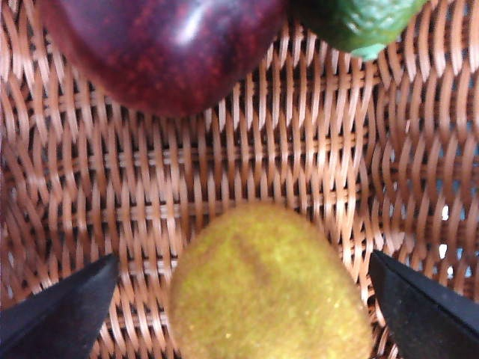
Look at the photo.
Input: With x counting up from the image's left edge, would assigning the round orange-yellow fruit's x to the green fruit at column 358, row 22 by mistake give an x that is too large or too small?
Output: too small
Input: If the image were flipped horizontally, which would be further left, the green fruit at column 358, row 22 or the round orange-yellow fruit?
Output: the green fruit
